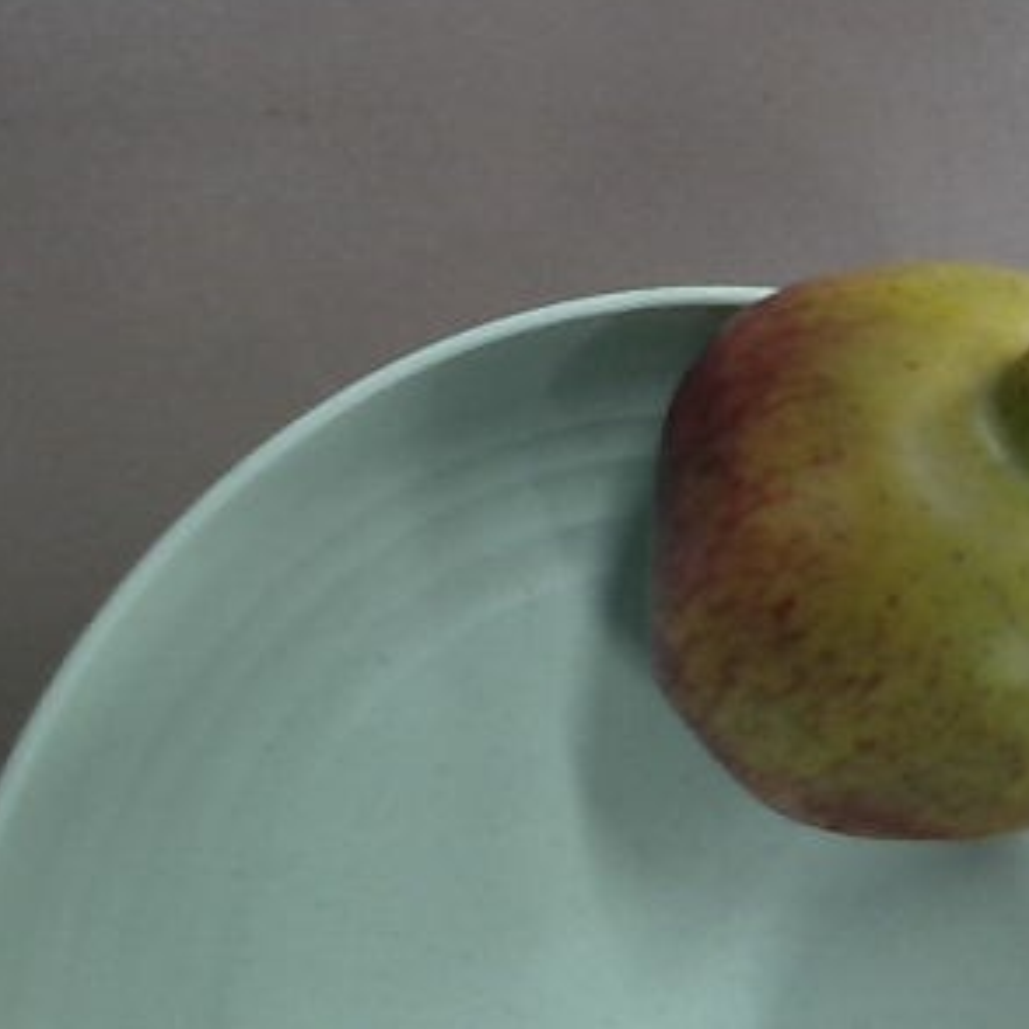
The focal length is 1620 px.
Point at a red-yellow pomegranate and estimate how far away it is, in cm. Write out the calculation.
Position in the image: (943, 544)
Edges: (952, 264), (952, 838)
Size in the image = 838 - 264 = 574 px
True size ≈ 7.6 cm
Depth = focal length * true size / size in the image = 1620 * 7.6 / 574 = 21.4 cm
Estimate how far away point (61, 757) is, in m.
0.210
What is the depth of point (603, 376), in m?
0.240
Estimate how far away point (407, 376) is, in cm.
22.7
